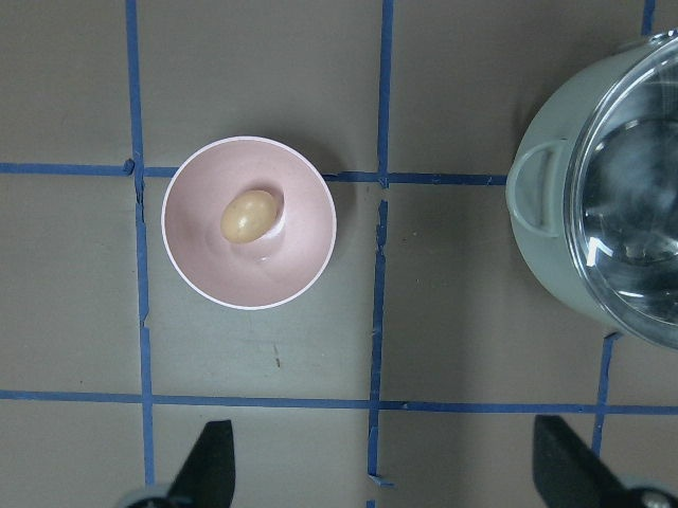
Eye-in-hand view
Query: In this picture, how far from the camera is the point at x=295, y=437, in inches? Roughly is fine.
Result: 21 inches
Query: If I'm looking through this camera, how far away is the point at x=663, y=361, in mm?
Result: 509 millimetres
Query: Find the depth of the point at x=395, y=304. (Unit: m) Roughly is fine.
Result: 0.50 metres
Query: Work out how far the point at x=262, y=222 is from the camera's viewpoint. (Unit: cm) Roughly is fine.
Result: 45 centimetres
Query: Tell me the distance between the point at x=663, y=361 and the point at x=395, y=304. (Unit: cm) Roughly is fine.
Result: 29 centimetres
